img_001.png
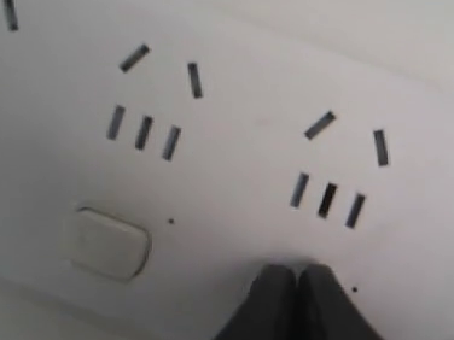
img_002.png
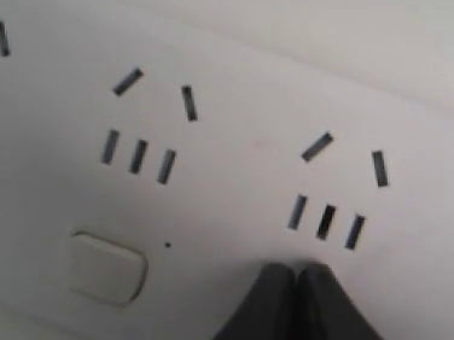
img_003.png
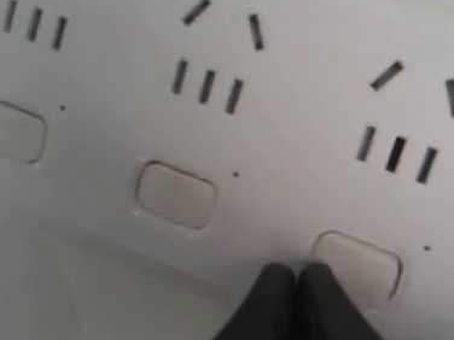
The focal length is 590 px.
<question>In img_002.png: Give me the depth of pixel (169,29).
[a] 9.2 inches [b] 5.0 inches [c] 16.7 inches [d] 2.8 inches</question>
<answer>[b] 5.0 inches</answer>
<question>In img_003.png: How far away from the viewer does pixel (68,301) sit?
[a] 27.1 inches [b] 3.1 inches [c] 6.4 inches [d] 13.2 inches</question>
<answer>[c] 6.4 inches</answer>
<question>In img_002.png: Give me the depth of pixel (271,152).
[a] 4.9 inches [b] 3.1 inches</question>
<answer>[a] 4.9 inches</answer>
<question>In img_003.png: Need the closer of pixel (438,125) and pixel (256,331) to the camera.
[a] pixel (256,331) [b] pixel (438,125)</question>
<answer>[a] pixel (256,331)</answer>
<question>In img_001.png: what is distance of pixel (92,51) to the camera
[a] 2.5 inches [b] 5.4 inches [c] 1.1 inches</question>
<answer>[b] 5.4 inches</answer>
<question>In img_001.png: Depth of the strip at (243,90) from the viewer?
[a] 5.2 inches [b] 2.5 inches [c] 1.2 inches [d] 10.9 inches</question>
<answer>[a] 5.2 inches</answer>
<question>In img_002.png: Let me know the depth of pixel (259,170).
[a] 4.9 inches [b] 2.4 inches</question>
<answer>[a] 4.9 inches</answer>
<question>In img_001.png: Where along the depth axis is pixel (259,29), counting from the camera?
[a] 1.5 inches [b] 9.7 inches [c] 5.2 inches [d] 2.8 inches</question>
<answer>[c] 5.2 inches</answer>
